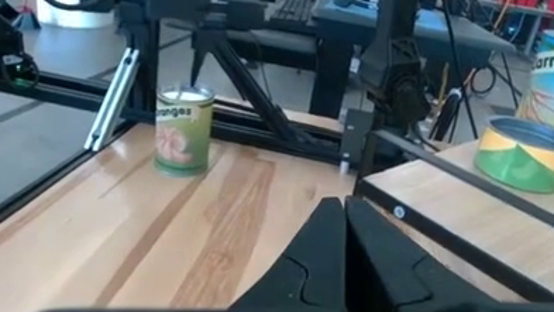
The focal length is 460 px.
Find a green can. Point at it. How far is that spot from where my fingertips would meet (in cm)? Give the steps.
Where the fingertips would meet: pixel (336, 221), depth ≈ 10.9 cm
Green can: pixel (182, 102), depth ≈ 52.1 cm
Ahead = object depth − fingertip depth = 52.1 − 10.9 = 41.2 cm
Right of the fingertips ≈ -13.5 cm
Down from the fingertips ≈ -6.4 cm
Total distance = √(ahead² + right² + down²) = √(41.2² + (-13.5)² + (-6.4)²) = 43.8 cm
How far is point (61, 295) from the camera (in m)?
0.360
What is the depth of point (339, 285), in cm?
6.4
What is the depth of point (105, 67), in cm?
312.7
